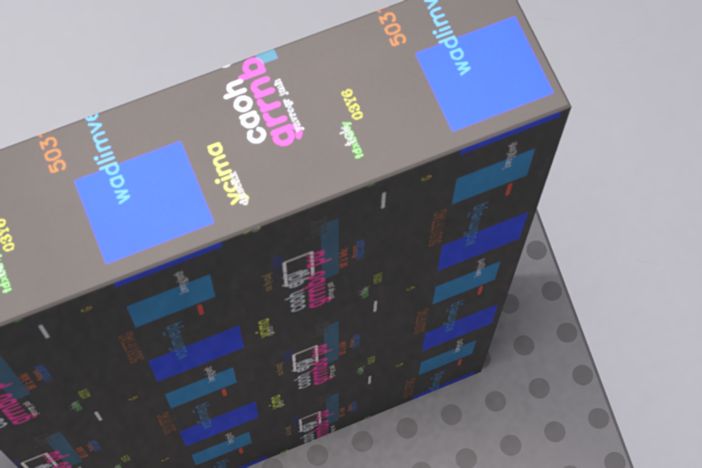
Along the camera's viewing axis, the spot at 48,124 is 1533 millimetres out.
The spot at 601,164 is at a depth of 1524 millimetres.
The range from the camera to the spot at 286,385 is 588 millimetres.
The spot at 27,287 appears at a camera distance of 413 millimetres.
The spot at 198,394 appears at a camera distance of 550 millimetres.
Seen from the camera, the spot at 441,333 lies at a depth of 612 millimetres.
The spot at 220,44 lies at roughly 1565 millimetres from the camera.
